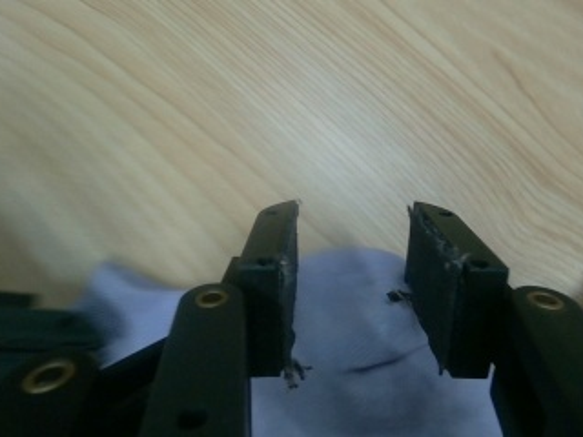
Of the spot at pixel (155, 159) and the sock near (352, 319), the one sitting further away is the spot at pixel (155, 159).
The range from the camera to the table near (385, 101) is 14.7 centimeters.
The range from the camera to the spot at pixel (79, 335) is 9.2 centimeters.
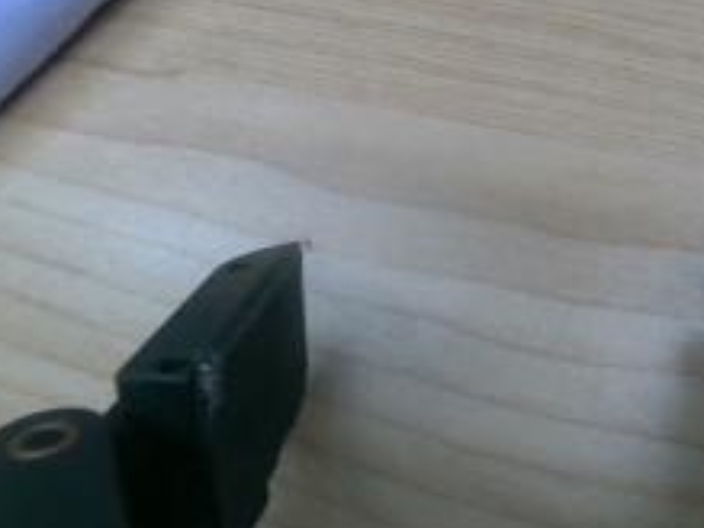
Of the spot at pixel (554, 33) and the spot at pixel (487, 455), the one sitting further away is the spot at pixel (554, 33).
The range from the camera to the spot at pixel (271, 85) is 13.7 centimeters.
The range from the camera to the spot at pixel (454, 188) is 12.1 centimeters.
